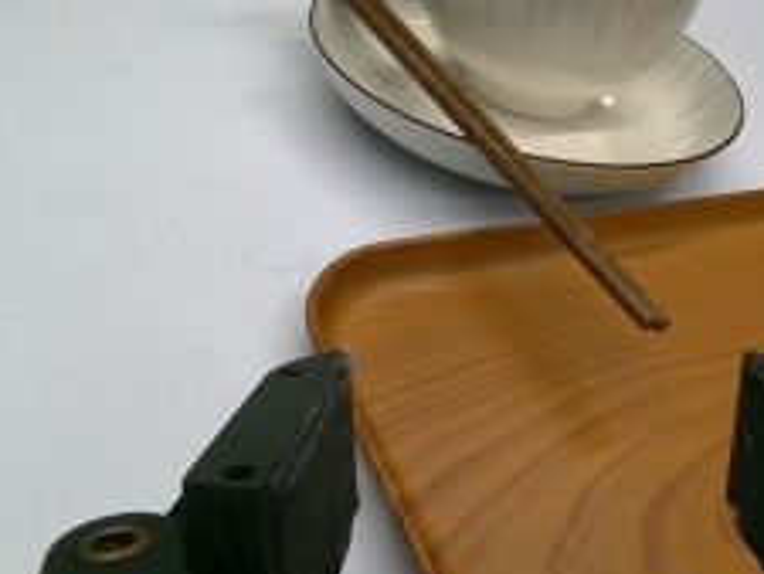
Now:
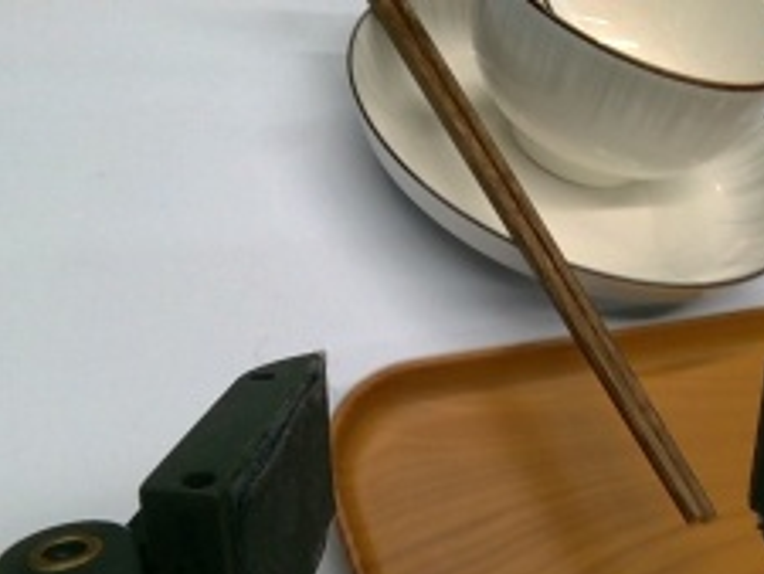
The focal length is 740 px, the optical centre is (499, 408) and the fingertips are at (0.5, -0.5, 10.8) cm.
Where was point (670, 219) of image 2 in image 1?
[623, 137]
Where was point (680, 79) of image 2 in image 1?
out of view
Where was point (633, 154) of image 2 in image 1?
[576, 71]
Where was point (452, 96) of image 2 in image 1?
[409, 42]
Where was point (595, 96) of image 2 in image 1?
[527, 13]
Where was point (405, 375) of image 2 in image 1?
[379, 254]
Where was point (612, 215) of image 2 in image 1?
[569, 138]
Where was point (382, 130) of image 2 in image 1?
[351, 76]
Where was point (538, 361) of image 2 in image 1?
[507, 240]
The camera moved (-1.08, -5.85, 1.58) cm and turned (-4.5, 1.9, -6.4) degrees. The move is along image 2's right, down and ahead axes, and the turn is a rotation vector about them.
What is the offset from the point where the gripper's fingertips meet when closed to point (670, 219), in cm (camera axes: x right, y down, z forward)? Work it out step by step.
Same point in image 1: (623, 137)
Lens distortion: small
Without the rotation = (623, 137) rotated by (4.5, -1.9, 6.4) degrees = (635, 86)
Shift in y = 86 - 219 = -133 px
Pixels from centre = 86 - 408 = -322 px
Depth = (focal length × move down - pixels from centre × move ahead) / shift = (740 × (-5.85) - (-322) × 1.58) / (-133) = (-4329 - (-508.76)) / (-133) = -3820.24 / (-133) = 28.7 cm
Right of the camera = (x - centre x) × depth / focal length = (670 - 499) × 28.7 / 740 = 6.6 cm
Down from the camera = (y - centre y) × depth / focal length = (219 - 408) × 28.7 / 740 = -7.3 cm
Offset = (right, down, depth) - fingertips = (6.6, -7.3, 28.7) - (0.5, -0.5, 10.8) = (6.1, -6.8, 17.9) cm
Would the fingertips close on that exact spot? no
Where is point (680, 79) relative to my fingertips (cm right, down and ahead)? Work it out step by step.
Same point in image 1: out of view, so can't triangulate
Estimated depth ≈ 21.7 cm
Right of the camera = (x - centre x) × depth / focal length = (680 - 499) × 21.7 / 740 = 5.3 cm
Down from the camera = (y - centre y) × depth / focal length = (79 - 408) × 21.7 / 740 = -9.6 cm
Offset = (right, down, depth) - fingertips = (5.3, -9.6, 21.7) - (0.5, -0.5, 10.8) = (4.8, -9.1, 10.9) cm
Would the fingertips close on that exact spot? no
